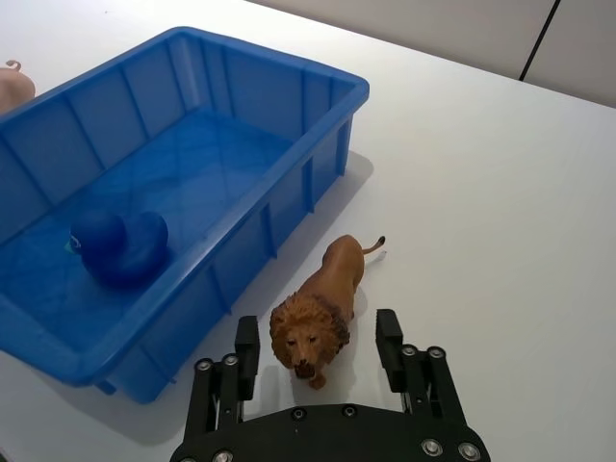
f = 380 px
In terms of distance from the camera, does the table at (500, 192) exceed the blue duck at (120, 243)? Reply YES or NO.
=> YES
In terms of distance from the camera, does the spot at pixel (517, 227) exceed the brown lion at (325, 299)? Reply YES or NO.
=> YES
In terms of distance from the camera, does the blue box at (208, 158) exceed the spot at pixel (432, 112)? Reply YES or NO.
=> NO
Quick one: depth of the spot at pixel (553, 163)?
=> About 0.32 meters
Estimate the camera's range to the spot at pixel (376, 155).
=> About 0.32 meters
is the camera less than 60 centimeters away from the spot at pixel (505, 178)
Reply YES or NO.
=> YES
